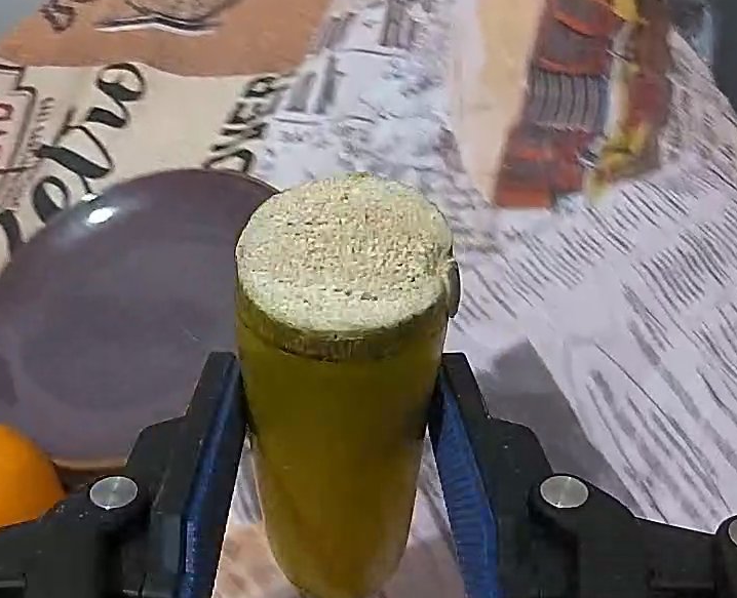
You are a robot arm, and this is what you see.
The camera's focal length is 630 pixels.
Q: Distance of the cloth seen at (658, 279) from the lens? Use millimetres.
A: 289 millimetres
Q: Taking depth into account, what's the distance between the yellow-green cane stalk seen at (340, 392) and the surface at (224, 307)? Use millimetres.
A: 226 millimetres
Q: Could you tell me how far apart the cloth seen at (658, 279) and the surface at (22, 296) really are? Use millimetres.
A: 341 millimetres
